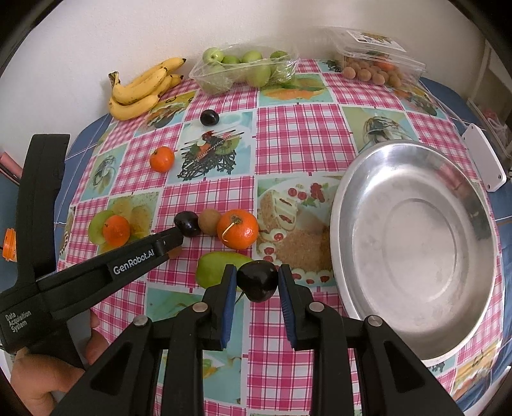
Where should a robot be, right or left of the steel bowl near (413,239), to pull it away from the side edge of the picture it's nearest?
[a] left
[b] right
a
If someone accidentally deleted half the image and the part of the steel bowl near (413,239) survived, which half went, left or right?
[a] left
[b] right
a
